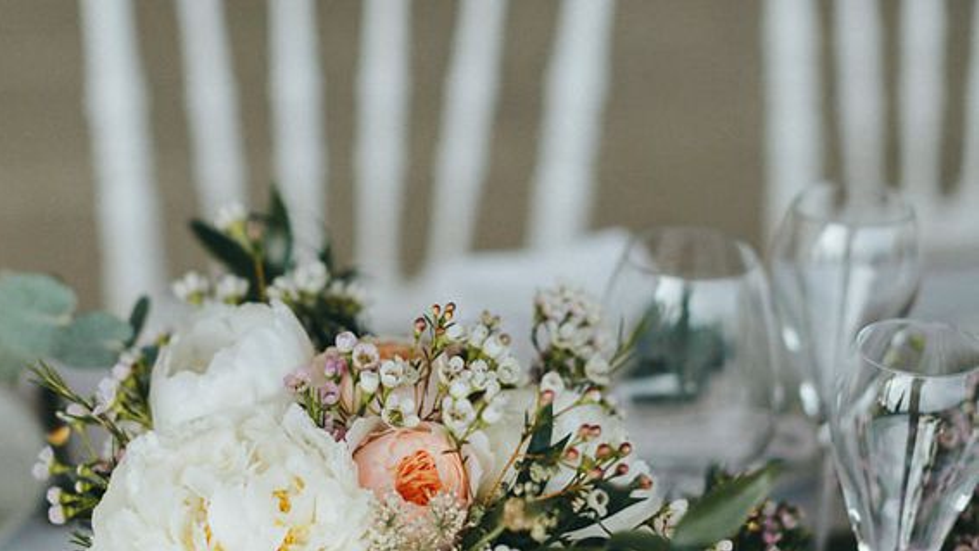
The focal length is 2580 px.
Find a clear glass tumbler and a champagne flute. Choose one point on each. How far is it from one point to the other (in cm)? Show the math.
Clear glass tumbler: at (696, 353), depth ≈ 121.1 cm
Champagne flute: at (838, 292), depth ≈ 122.5 cm
Offset across the image ≈ 7.5 cm
Depth offset = 122.5 - 121.1 = 1.4 cm
Total distance = sqrt(offset across the image^2 + depth offset^2) = sqrt(7.5^2 + 1.4^2) = 7.6 cm
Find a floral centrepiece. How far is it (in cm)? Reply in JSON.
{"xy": [358, 501], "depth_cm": 97.0}
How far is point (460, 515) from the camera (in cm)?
97.9
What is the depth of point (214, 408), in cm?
100.8
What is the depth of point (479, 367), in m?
1.004
